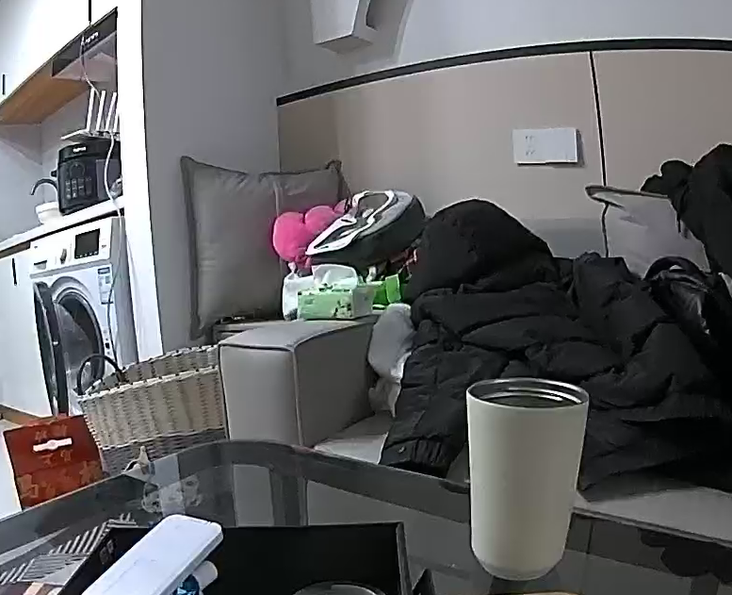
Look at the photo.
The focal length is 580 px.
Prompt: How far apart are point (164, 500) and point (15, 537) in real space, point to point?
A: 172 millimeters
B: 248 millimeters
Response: A

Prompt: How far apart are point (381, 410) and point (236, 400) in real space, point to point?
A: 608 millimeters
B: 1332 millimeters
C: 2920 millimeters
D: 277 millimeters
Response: D

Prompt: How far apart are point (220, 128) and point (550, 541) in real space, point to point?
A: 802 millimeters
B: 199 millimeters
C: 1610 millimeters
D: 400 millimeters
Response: C

